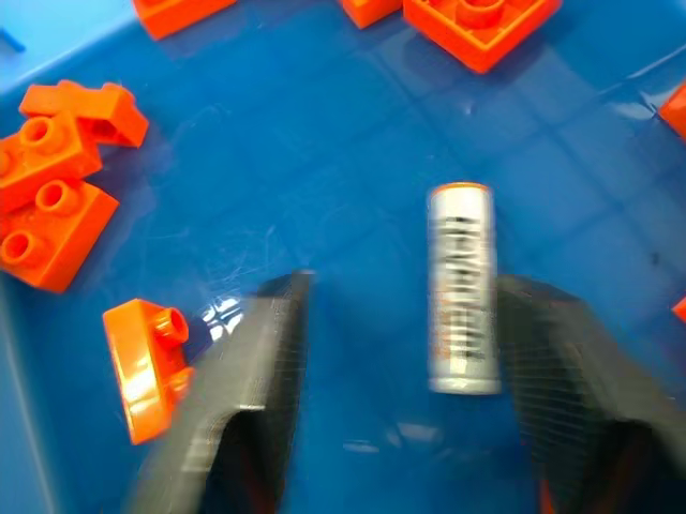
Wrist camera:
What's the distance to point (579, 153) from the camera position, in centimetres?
11
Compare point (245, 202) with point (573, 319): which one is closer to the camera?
point (573, 319)
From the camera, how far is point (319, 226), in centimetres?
12
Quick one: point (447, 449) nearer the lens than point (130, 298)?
yes
